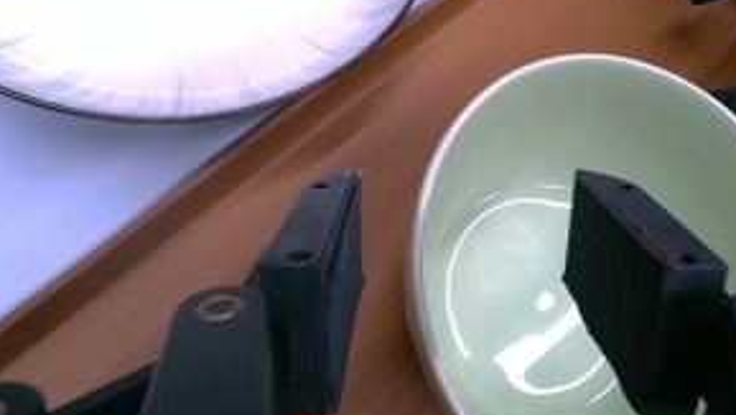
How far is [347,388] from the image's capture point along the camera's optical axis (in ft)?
0.58

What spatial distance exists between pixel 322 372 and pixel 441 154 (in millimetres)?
66

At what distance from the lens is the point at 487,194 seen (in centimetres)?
19.3

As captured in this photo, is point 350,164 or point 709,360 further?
point 350,164

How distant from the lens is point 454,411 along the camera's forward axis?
116 mm

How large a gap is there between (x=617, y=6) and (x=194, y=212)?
201 millimetres

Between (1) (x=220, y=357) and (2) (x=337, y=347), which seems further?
(2) (x=337, y=347)

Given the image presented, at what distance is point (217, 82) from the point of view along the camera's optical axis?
182 millimetres

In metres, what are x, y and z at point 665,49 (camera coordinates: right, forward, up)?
(0.137, 0.240, 0.072)

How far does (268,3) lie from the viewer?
19.9 cm

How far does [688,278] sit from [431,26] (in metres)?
0.17

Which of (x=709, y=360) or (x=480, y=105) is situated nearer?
(x=709, y=360)

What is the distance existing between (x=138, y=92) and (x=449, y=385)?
0.414 feet

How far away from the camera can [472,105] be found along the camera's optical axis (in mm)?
134

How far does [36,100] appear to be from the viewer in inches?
5.93

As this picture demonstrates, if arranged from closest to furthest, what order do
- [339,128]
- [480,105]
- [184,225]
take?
[480,105] → [184,225] → [339,128]

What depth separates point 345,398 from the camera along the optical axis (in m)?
0.17

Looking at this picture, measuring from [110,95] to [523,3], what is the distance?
0.16m

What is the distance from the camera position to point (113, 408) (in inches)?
2.71

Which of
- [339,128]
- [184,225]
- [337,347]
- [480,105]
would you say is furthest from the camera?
[339,128]

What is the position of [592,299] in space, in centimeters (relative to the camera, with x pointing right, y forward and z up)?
(3.9, 9.3, -1.6)

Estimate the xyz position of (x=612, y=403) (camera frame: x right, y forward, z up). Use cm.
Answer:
(8.2, 18.2, -6.6)
